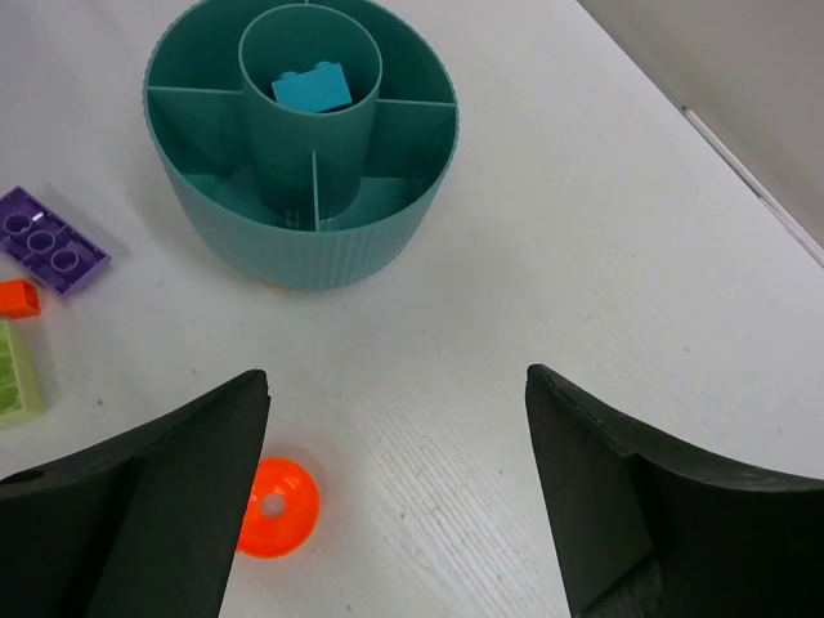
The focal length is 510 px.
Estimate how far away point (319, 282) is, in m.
0.27
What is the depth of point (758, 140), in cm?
43.8
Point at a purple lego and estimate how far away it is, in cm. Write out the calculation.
Pixel: (61, 258)
Edge pixels: (25, 268), (62, 220)
Span in the image = √((62 - 25)² + (268 - 220)²) = 61 px
Real span ≈ 3.1 cm
Distance = focal length × real span / span in the image = 510 × 3.1 / 61 = 25.9 cm
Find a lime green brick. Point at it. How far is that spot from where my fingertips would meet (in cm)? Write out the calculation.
Where the fingertips would meet: at (396, 378), depth ≈ 14.9 cm
Lime green brick: at (21, 404), depth ≈ 23.9 cm
Ahead = object depth - fingertip depth = 23.9 - 14.9 = 9.0 cm
Right of the fingertips ≈ -18.2 cm
Down from the fingertips ≈ 2.5 cm
Distance = √(ahead² + right² + down²) = √(9.0² + (-18.2)² + 2.5²) = 20.5 cm
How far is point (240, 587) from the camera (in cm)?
25.5
